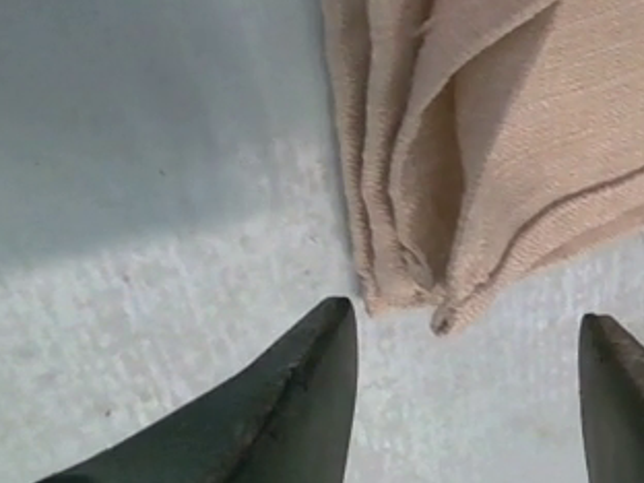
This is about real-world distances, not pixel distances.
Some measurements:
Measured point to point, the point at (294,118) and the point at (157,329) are 4.6cm apart.
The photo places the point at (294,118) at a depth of 15.7cm.
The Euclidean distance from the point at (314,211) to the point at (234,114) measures 2.7cm.
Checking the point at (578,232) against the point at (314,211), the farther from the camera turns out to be the point at (578,232).
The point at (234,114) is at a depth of 15.3cm.
